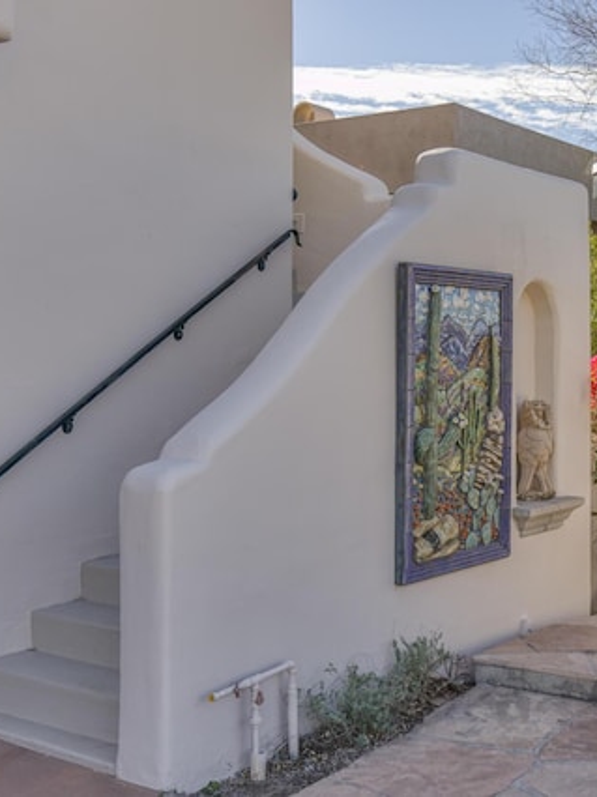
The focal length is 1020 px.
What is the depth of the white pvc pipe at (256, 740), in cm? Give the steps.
Edges: (259, 685), (258, 782)
True span ≈ 39.7 cm
Span in the image = √((259 - 258)² + (782 - 685)²) = 97 px
Depth = focal length × true span / span in the image = 1020 × 39.7 / 97 = 417.5 cm
